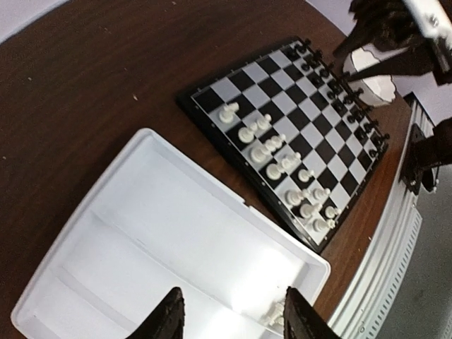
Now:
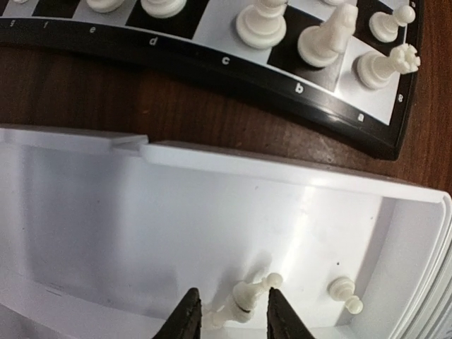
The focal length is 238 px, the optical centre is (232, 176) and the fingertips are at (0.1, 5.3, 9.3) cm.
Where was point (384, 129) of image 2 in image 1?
[316, 246]
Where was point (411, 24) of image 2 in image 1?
[339, 214]
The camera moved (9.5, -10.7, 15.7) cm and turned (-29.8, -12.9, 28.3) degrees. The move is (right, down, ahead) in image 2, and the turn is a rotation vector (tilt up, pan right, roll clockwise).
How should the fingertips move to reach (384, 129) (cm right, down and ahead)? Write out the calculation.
Match in image 1: (316, 246)
Lens distortion: too large to triangulate
Depth by eye ≈ 9.5 cm
Right of the camera ≈ 7.1 cm
Down from the camera ≈ -2.2 cm
From the fingertips = (right, down, depth) − fingertips = (7.1, -2.2, 9.5) − (0.1, 5.3, 9.3) = (7.0, -7.5, 0.2) cm
Between the fingers? no
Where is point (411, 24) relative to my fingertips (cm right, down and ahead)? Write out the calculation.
Match in image 1: (339, 214)
Lens distortion: too large to triangulate
Depth by eye ≈ 8.6 cm
Right of the camera ≈ 9.7 cm
Down from the camera ≈ -8.3 cm
From the fingertips = (right, down, depth) − fingertips = (9.7, -8.3, 8.6) − (0.1, 5.3, 9.3) = (9.6, -13.6, -0.7) cm
Between the fingers? no
